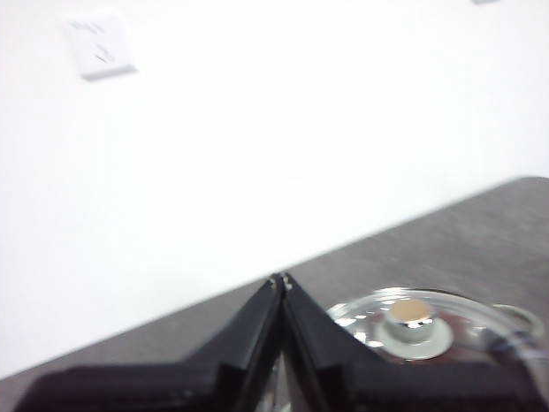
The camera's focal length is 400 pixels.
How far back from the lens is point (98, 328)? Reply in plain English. Looking through the camera, point (98, 328) is about 31.0 inches away.
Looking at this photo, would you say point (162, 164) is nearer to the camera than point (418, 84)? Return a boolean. true
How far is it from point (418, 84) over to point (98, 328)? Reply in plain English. As the crow flies, point (418, 84) to point (98, 328) is 33.5 inches.
